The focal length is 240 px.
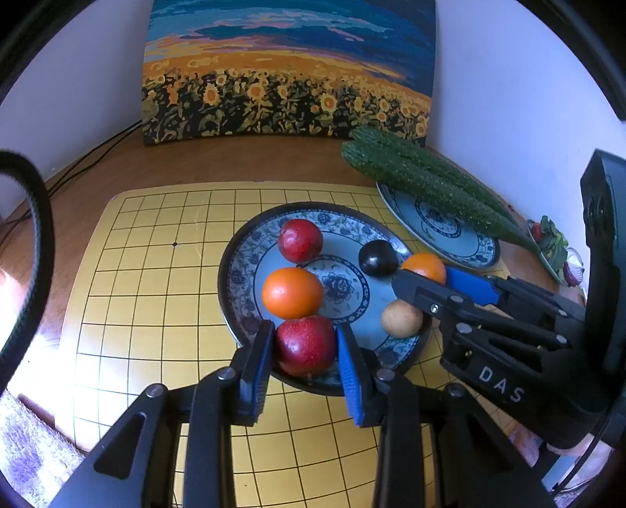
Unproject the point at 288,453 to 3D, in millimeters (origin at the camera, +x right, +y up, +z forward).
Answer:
(-7, -100, 99)

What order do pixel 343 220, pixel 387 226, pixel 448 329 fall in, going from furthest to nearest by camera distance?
pixel 387 226, pixel 343 220, pixel 448 329

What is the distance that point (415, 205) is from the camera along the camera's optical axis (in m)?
0.25

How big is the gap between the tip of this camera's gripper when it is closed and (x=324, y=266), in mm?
57

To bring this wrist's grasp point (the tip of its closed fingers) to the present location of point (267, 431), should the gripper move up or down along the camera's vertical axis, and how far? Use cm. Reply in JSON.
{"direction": "down", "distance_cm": 5.4}

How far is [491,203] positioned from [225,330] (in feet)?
1.05

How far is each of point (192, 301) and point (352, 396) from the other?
11.4 cm

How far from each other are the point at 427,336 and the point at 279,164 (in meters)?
0.23

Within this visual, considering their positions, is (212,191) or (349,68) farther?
(349,68)

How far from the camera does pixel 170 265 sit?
15.5 centimetres

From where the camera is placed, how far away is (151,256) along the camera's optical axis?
0.510ft

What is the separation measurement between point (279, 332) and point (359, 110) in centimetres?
36.6

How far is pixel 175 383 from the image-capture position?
0.11 m

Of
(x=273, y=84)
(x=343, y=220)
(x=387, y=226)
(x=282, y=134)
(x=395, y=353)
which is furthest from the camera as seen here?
(x=282, y=134)

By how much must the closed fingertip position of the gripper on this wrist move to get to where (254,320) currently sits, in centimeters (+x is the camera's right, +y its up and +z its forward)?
(-2.8, 0.3, 0.5)

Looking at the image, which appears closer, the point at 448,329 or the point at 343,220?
the point at 448,329

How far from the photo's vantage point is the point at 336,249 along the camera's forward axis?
18.4 centimetres

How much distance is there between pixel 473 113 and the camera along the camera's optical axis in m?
0.33

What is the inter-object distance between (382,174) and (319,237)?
0.361ft

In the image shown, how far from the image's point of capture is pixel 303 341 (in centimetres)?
10.4

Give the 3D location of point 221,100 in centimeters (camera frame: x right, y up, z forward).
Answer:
(-11.1, 22.8, 25.6)

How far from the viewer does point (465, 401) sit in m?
0.06

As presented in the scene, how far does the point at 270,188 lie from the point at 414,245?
0.15 metres

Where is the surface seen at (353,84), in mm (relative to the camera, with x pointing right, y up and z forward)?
(79, 285, 289)

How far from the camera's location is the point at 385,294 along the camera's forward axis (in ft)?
0.55

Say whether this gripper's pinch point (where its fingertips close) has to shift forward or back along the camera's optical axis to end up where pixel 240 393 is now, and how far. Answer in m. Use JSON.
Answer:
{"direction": "back", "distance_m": 0.058}
